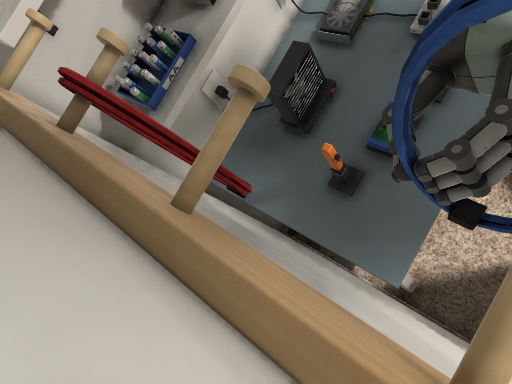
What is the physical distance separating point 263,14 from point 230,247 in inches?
41.83

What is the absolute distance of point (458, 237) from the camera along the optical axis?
1415 millimetres

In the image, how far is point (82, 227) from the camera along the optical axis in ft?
0.378

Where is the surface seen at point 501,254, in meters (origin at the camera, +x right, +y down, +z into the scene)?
(0.972, 0.247, 1.331)

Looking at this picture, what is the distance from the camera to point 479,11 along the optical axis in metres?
0.095

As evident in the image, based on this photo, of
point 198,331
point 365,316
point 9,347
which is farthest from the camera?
point 365,316

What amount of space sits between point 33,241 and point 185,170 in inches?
38.79

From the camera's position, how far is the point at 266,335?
0.096 metres

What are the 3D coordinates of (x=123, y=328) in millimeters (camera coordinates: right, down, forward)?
(-27, 28, 69)

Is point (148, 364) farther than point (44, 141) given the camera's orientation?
No

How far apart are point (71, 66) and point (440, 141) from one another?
32.87 inches

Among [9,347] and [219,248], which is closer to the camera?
[9,347]

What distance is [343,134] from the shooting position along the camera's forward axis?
3.003ft

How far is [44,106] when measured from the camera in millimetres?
684

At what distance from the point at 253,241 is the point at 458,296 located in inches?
50.97

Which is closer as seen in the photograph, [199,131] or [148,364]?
[148,364]

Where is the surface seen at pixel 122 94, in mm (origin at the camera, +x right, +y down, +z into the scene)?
(-281, -205, 708)

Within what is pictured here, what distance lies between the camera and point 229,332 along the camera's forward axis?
0.321ft

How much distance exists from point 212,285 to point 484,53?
259 millimetres

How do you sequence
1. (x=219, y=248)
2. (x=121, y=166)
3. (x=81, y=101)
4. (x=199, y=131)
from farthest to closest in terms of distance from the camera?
(x=199, y=131), (x=81, y=101), (x=121, y=166), (x=219, y=248)

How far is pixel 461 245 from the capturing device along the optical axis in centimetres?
140.1

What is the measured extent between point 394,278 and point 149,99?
2.131 ft

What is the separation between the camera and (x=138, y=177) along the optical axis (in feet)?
0.688
